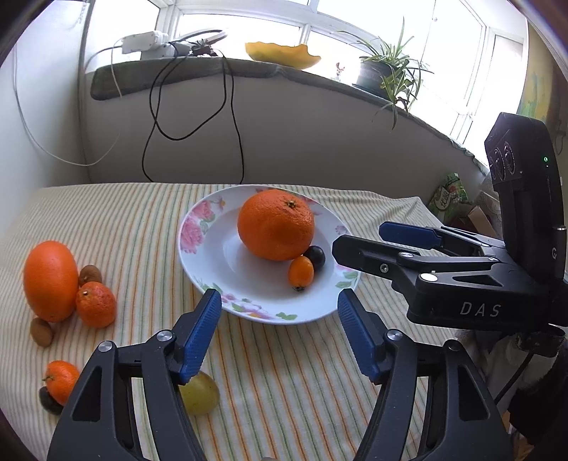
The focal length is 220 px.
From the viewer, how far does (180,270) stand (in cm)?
19.2

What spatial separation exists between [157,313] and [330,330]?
15.1cm

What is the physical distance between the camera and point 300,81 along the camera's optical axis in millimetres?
386

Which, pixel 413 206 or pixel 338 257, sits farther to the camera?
pixel 413 206

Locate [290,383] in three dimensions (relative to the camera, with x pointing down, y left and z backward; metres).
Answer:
(0.110, -0.008, -0.137)

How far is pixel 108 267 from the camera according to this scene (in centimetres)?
16.8

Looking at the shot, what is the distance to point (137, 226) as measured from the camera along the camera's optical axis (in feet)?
0.702

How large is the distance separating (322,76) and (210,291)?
0.496m

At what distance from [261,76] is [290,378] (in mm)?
493

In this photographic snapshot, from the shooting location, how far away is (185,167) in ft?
1.526

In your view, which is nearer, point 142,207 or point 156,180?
point 142,207

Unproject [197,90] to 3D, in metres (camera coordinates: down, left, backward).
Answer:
(-0.296, 0.168, -0.350)

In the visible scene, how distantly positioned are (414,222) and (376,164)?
0.295 meters

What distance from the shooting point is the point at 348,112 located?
45.5 centimetres

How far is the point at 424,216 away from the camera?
38.1 centimetres

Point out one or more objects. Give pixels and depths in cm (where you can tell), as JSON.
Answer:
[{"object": "small orange fruit", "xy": [301, 272], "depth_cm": 19.3}, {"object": "green fruit", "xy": [199, 394], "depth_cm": 9.8}, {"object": "mandarin", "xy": [96, 304]}, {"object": "floral white plate", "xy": [217, 262], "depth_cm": 19.5}, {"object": "potted plant", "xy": [382, 76], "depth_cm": 35.4}, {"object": "dark plum", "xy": [315, 256], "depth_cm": 21.1}]

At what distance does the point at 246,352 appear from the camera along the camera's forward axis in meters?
0.150
